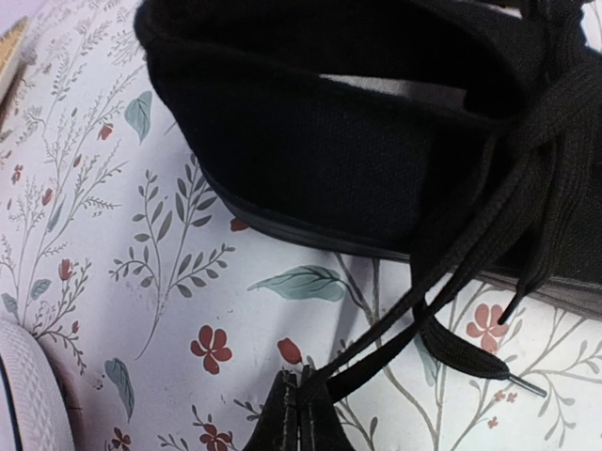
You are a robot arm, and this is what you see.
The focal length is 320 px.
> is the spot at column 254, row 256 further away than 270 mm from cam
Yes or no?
No.
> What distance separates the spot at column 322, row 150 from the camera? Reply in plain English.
In this image, the depth of the spot at column 322, row 150 is roughly 69 mm.
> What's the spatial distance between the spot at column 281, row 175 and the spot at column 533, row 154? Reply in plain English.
Between the spot at column 281, row 175 and the spot at column 533, row 154, the distance is 56 mm.
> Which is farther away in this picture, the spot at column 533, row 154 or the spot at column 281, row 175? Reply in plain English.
Of the spot at column 533, row 154 and the spot at column 281, row 175, the more remote from the camera is the spot at column 281, row 175.
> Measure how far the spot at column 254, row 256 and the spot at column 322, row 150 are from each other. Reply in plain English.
The straight-line distance between the spot at column 254, row 256 and the spot at column 322, row 150 is 56 mm.
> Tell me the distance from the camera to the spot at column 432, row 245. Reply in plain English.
The image puts the spot at column 432, row 245 at a depth of 65 mm.
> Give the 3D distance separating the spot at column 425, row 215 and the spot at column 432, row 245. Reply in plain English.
The segment joining the spot at column 425, row 215 and the spot at column 432, row 245 has a length of 7 mm.
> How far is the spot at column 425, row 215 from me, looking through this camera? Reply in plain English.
The spot at column 425, row 215 has a depth from the camera of 68 mm.
